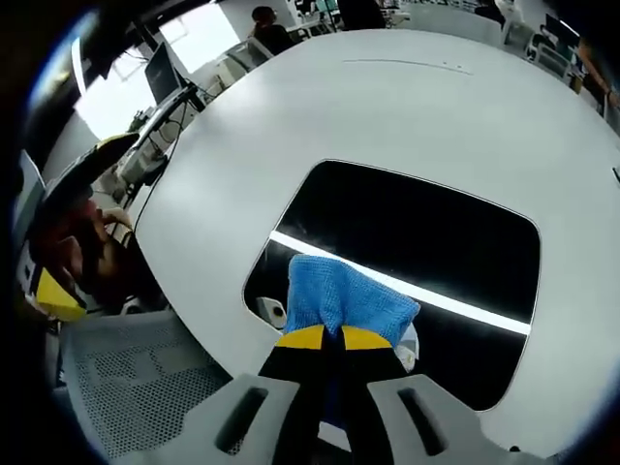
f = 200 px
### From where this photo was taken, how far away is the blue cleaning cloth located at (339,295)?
Looks like 12 cm.

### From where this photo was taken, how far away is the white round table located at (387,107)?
Looks like 23 cm.

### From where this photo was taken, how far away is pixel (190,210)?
Looks like 25 cm.

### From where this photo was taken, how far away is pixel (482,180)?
Looks like 14 cm.

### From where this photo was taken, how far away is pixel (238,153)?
Looks like 27 cm.

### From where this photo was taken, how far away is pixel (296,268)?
Looks like 13 cm.

